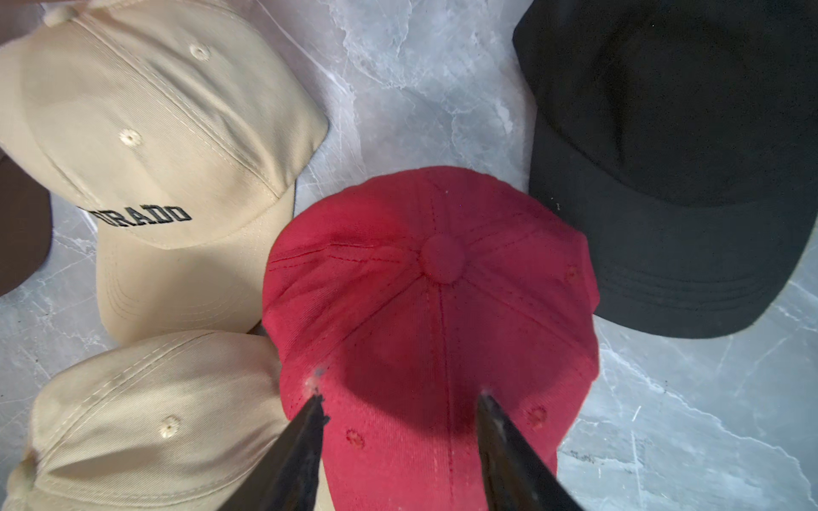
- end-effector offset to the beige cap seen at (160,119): 5 inches left, 3 inches up and 4 inches forward.
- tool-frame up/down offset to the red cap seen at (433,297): Move the gripper 1 inch up.
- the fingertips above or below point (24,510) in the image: Above.
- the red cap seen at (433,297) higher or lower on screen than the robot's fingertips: Higher.
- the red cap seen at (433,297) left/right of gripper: Right.
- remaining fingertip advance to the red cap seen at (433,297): 1 inch.
